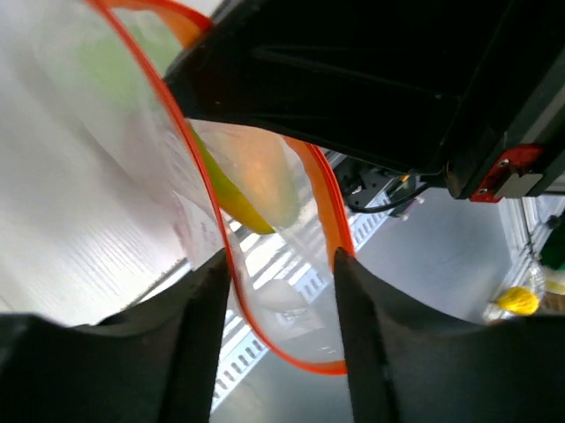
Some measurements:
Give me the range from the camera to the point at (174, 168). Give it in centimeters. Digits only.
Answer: 30.8
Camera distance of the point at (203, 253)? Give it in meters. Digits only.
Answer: 0.335
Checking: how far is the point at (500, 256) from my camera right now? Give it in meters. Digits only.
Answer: 0.743
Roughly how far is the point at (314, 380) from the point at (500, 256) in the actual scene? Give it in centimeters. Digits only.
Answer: 53.4
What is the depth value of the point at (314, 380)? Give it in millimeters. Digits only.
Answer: 450
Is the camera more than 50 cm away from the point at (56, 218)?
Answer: no
